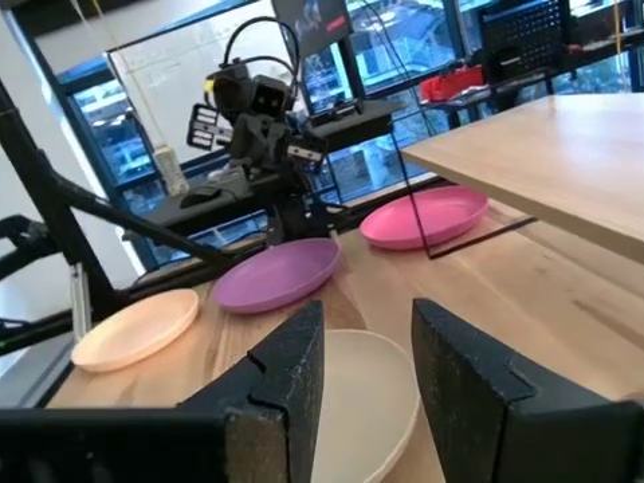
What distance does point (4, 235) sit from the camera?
30.18 inches

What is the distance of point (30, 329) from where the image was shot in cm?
74.7

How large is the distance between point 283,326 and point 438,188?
27.83 inches

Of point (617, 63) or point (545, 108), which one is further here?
point (617, 63)

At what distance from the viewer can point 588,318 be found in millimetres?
361

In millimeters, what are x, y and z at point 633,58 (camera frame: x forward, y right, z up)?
(2719, 1992, 1170)

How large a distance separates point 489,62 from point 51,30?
309.0cm

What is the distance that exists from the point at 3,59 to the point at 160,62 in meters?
0.947

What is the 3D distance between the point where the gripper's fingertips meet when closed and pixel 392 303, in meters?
0.392

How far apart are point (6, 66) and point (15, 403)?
3.013 m

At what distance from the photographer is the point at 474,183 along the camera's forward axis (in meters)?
0.333

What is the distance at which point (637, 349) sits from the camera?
0.312 meters

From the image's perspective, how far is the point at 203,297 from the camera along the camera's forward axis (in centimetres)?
70.8

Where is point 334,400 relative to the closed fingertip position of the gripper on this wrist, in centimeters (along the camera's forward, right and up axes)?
(25.3, -0.2, -11.3)

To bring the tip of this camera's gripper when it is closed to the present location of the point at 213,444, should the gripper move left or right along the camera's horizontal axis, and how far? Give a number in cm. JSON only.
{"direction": "left", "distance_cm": 2.1}

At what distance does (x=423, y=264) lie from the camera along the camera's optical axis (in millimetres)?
554

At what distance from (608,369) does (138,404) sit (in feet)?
1.458

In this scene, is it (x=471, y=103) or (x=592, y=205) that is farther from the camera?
(x=471, y=103)

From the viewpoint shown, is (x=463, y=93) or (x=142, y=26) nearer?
(x=463, y=93)

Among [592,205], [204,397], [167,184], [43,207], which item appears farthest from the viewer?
[167,184]

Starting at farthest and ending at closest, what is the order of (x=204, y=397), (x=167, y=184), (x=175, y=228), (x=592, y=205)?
1. (x=167, y=184)
2. (x=175, y=228)
3. (x=592, y=205)
4. (x=204, y=397)

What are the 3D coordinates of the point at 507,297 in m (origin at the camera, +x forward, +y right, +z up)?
(0.428, 0.185, -0.055)

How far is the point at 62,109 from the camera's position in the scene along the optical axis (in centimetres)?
330.1

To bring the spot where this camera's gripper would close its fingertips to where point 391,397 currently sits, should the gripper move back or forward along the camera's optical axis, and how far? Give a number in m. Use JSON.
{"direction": "forward", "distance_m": 0.226}

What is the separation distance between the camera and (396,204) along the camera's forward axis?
74.0 cm

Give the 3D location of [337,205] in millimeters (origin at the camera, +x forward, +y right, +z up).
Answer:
(820, 30, 67)

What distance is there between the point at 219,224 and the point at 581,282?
870mm
